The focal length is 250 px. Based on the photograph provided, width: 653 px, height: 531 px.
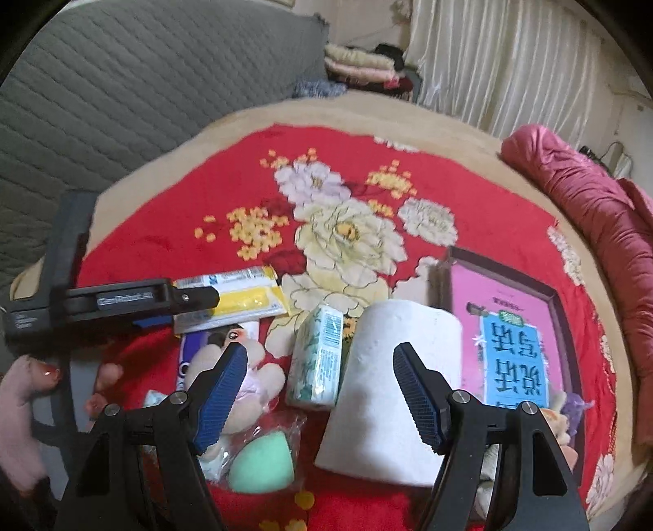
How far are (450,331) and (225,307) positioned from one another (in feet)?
0.625

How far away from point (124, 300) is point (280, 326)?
0.483ft

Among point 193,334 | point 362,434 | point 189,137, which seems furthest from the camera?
point 189,137

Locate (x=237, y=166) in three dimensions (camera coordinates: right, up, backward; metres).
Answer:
(-0.165, 0.219, -0.434)

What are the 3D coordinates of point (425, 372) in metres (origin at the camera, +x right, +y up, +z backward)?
(0.041, -0.037, -0.090)

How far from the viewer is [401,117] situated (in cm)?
90.7

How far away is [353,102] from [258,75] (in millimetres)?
493

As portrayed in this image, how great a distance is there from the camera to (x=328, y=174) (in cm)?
44.6

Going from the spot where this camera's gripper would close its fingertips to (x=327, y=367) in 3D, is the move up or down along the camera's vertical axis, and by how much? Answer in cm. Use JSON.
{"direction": "down", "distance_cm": 2.4}

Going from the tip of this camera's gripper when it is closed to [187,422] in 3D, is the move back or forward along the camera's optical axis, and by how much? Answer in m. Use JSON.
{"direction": "back", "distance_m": 0.066}

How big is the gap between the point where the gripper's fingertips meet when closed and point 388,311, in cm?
6.5

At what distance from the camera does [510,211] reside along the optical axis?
45.2cm

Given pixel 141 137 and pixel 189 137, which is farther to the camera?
pixel 189 137

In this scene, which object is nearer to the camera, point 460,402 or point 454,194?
point 460,402

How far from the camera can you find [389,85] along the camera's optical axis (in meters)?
1.340

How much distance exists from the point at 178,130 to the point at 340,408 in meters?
0.797

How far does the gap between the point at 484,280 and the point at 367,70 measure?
1751mm

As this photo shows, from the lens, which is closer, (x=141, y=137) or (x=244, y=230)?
(x=244, y=230)

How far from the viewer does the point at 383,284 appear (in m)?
0.281

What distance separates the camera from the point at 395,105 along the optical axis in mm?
1116

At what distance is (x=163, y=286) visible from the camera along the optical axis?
0.132m

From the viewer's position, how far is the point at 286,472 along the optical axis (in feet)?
0.415

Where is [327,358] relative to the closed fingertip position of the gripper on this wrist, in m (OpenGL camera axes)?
(0.003, -0.018, -0.041)

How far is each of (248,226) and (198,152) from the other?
1.173 feet

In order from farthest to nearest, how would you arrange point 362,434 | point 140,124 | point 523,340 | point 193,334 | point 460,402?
point 140,124, point 523,340, point 193,334, point 362,434, point 460,402

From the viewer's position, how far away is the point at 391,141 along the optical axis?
577mm

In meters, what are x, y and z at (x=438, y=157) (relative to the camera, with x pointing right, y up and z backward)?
(0.298, 0.314, -0.545)
